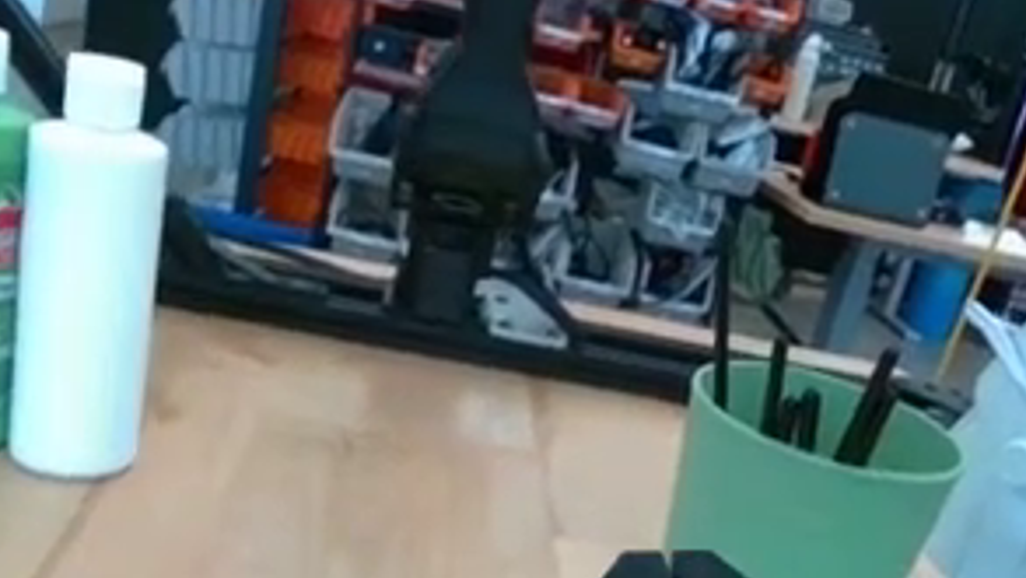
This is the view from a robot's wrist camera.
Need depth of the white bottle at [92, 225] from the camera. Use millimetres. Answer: 418mm
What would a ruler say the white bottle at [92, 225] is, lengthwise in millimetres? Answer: 163mm
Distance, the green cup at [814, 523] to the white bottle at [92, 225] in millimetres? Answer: 279mm
